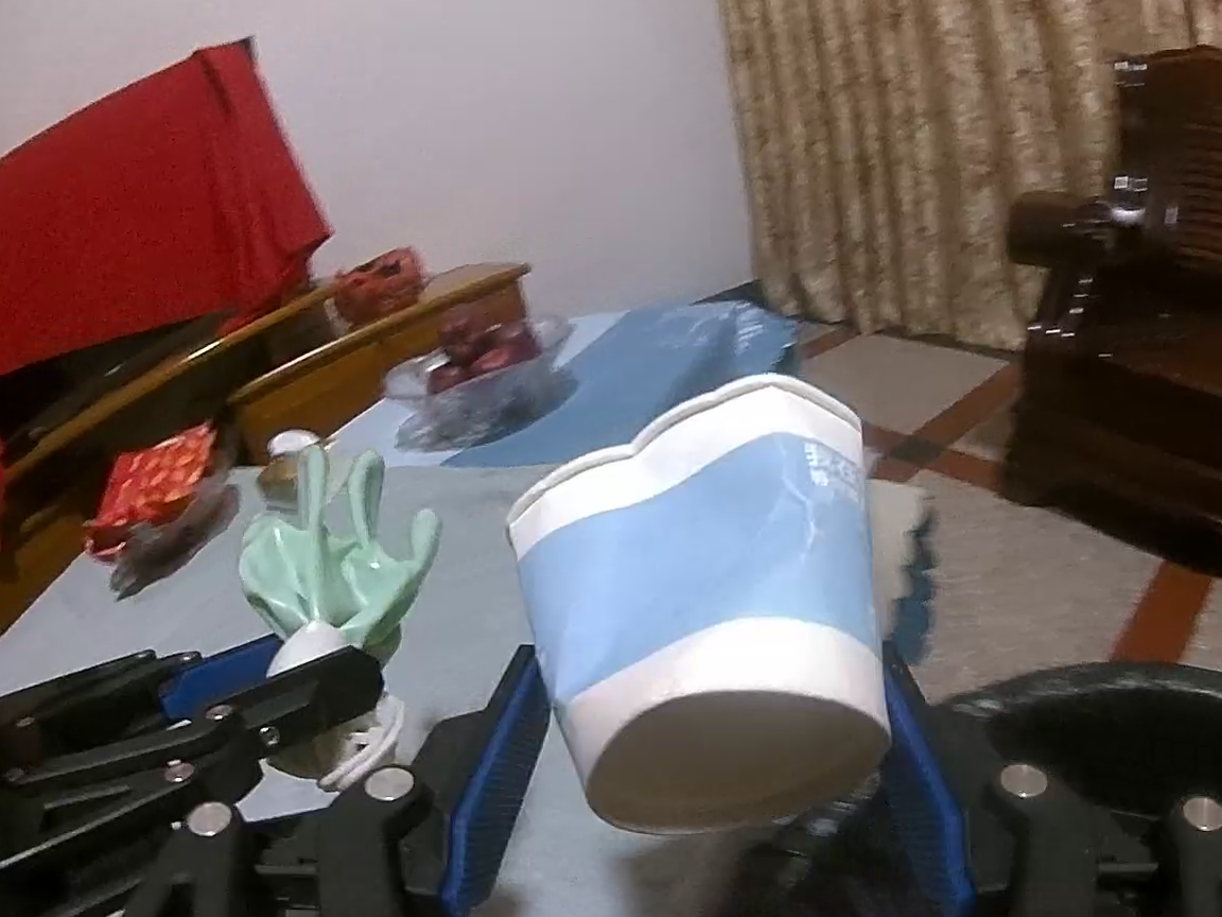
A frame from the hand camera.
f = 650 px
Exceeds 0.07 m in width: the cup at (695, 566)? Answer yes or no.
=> No.
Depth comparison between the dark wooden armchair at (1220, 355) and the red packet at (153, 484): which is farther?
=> dark wooden armchair
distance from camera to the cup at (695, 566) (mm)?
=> 101
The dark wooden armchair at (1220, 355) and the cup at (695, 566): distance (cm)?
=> 133.8
